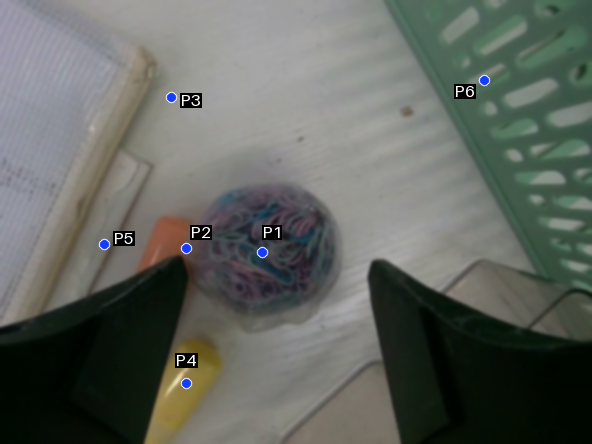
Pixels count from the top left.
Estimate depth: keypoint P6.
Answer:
15.2cm.
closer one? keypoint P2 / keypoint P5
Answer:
Keypoint P2.
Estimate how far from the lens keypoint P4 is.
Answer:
17.1cm.
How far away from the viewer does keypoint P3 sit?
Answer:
17.3cm.
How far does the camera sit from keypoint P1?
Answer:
13.8cm.
